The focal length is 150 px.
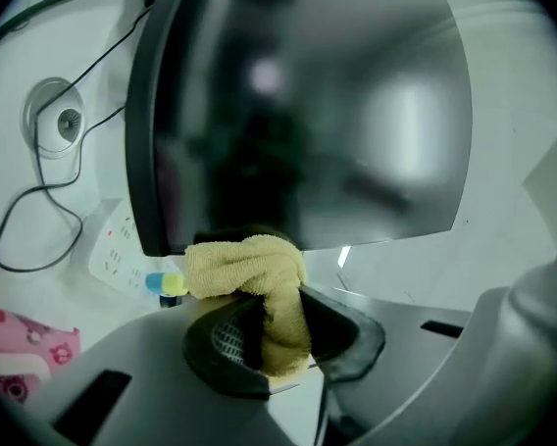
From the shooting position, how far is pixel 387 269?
8.105 feet

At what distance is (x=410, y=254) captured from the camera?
2037 millimetres

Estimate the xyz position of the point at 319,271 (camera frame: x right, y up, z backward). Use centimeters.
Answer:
(110.4, -131.6, -388.9)

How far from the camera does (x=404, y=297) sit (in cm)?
204.3

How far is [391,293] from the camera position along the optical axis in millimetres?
2322

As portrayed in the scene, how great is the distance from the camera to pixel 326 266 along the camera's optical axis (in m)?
3.856

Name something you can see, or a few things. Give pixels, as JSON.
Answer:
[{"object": "monitor", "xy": [303, 104]}]

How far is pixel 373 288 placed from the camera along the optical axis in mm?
2775

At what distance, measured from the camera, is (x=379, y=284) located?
263.9 cm

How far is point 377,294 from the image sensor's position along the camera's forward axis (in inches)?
104.68
